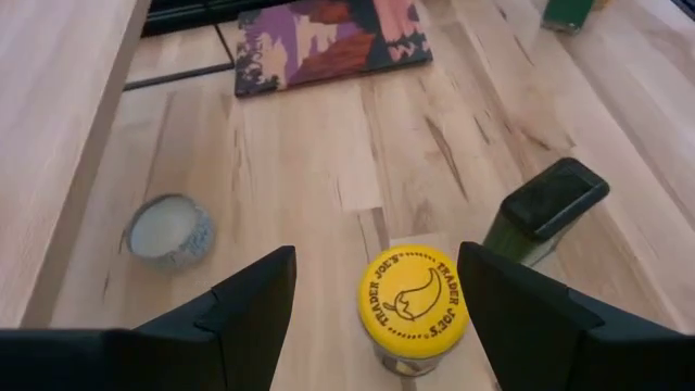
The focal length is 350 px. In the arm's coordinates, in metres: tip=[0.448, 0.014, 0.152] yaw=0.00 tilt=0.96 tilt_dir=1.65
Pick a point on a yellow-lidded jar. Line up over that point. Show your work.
Yellow-lidded jar: pixel (414, 313)
Spot straight below the gripper: (388, 305)
Error right in the picture ~ 0.010 m
Error up in the picture ~ -0.004 m
Picture right, in the arm's axes = (cos(yaw), sin(yaw)) = (cos(0.00), sin(0.00)) = (1.000, 0.000)
Picture up, in the arm's axes = (-sin(yaw), cos(yaw)) = (0.000, 1.000)
Move = error right * picture right + error up * picture up = 0.010 * (1.000, 0.000) + (-0.004) * (0.000, 1.000) = (0.010, -0.004) m
Goal = tip + move = (0.448, 0.014) + (0.010, -0.004) = (0.458, 0.010) m
Length of the move = sqrt(0.010**2 + (-0.004)**2) = 0.011 m
Lined up before moving (within 0.02 m)? 0.011 < 0.02, so yes
